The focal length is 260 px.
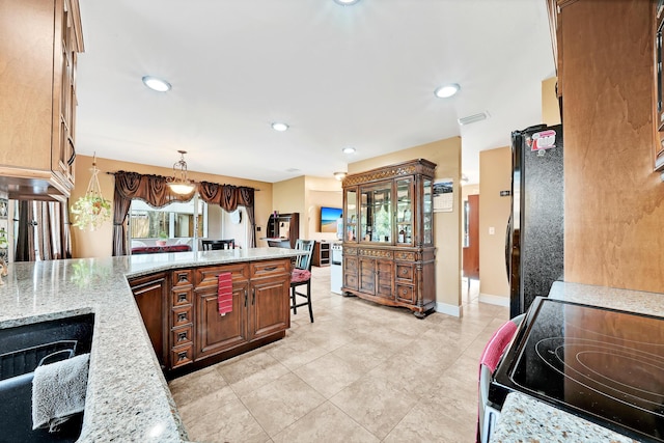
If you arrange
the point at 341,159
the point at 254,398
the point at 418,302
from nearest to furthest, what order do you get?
1. the point at 254,398
2. the point at 418,302
3. the point at 341,159

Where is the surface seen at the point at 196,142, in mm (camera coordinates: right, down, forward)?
(-2064, -1202, 3959)

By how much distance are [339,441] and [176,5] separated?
8.65 ft

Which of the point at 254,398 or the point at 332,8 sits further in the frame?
the point at 254,398

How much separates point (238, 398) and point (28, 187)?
1793mm

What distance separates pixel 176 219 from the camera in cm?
690

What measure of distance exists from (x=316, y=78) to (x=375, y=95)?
2.03 ft

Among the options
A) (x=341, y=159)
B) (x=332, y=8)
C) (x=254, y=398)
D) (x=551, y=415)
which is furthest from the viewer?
(x=341, y=159)

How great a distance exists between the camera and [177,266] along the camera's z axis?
2.01 meters

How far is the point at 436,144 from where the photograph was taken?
3742 millimetres

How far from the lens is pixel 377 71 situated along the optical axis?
2.09 m

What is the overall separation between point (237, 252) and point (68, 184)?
1496 mm

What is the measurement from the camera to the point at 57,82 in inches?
42.9

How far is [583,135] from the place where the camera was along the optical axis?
1.21 m

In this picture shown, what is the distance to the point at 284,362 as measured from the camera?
2.28m

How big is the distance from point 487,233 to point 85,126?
5.78m

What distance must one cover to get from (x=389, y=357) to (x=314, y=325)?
1050mm

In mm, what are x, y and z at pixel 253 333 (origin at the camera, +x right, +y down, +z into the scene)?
(-744, 1064, 2465)

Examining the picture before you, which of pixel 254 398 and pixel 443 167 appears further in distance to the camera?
pixel 443 167

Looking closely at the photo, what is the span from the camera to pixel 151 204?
538cm

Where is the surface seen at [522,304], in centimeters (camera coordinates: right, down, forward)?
(129, 56, 176)

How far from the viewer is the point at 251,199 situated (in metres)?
7.07

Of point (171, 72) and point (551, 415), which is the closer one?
point (551, 415)
